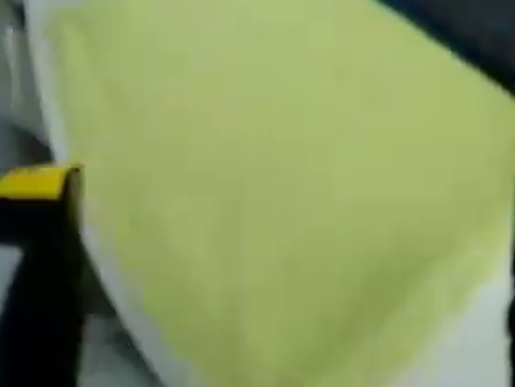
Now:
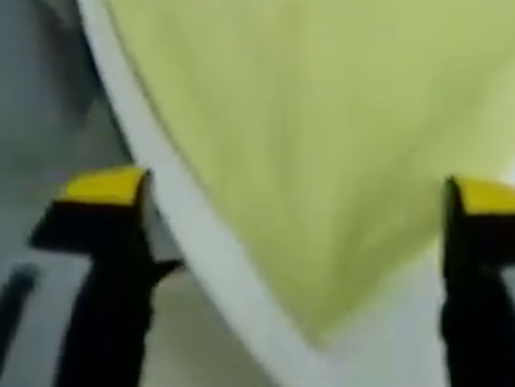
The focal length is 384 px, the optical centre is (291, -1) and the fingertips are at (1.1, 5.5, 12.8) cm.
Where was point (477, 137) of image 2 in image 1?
[404, 328]
